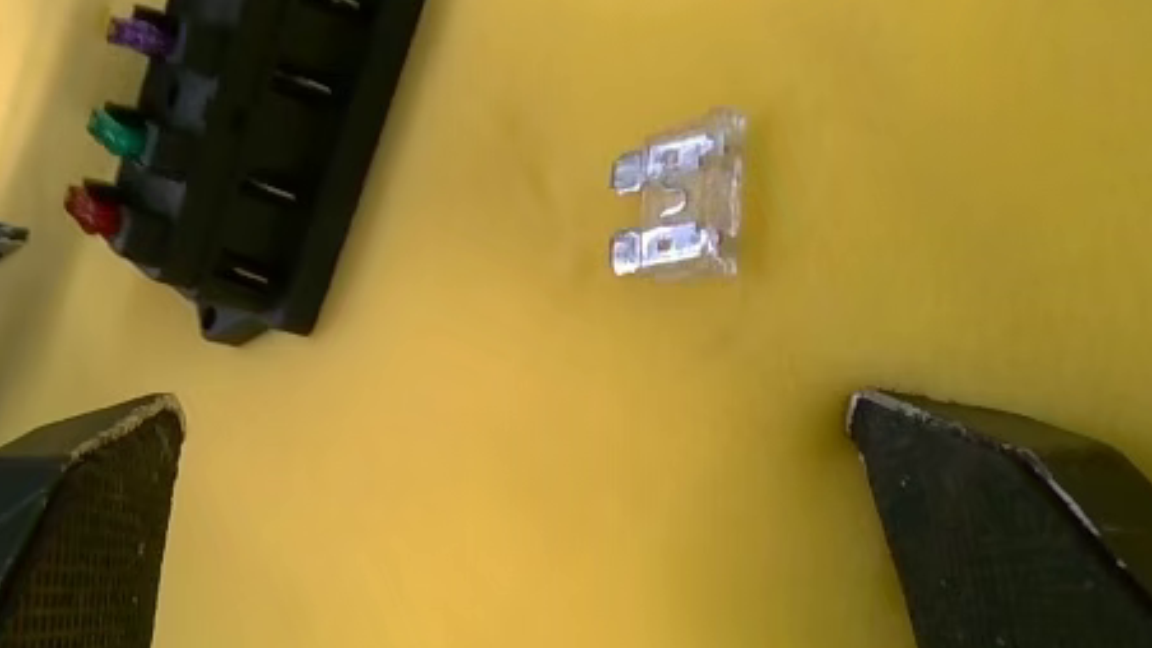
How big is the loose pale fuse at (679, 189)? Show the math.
Actual size ≈ 1.8 cm
Edges: (679, 131), (679, 279)
Size in pixels = 279 − 131 = 148 px
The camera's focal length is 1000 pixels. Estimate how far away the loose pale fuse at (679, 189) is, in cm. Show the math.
Distance = focal length × actual size ÷ size in pixels = 1000 × 1.8 ÷ 148 = 12.2 cm
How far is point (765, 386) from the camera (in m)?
0.107
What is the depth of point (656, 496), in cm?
11.5
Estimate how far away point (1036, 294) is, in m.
0.090
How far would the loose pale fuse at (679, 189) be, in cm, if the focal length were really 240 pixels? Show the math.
Distance = focal length × actual size ÷ size in pixels = 240 × 1.8 ÷ 148 = 2.9 cm
